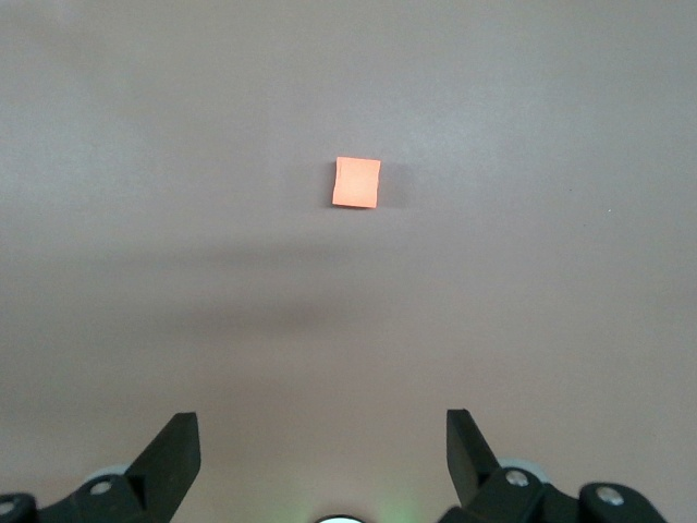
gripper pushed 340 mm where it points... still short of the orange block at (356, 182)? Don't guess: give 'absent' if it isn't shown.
Yes.
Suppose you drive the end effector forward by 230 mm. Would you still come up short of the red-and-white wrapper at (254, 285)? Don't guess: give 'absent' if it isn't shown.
absent
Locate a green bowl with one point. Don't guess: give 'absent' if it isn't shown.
absent
